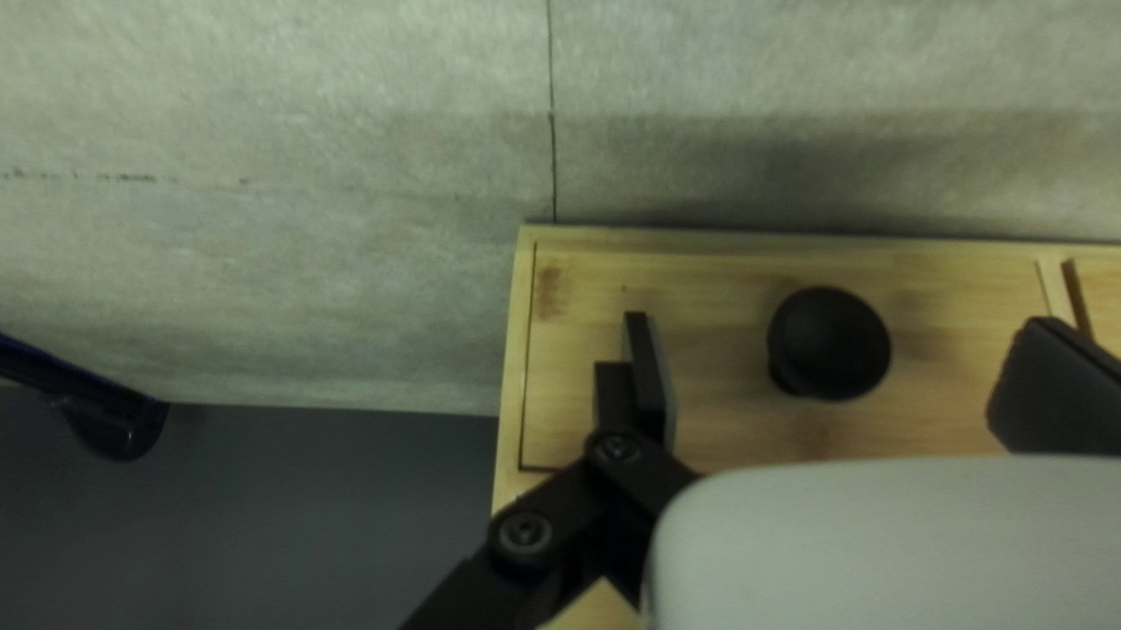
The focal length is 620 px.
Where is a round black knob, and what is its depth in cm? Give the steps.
Position in the image: (827, 335)
Edges: (768, 343), (890, 343)
Size in pixels = 890 − 768 = 122 px
Physical size ≈ 2.9 cm
Depth = focal length × physical size ÷ size in pixels = 620 × 2.9 ÷ 122 = 14.7 cm
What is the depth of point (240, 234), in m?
0.223
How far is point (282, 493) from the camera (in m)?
0.481
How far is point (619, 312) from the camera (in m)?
0.183
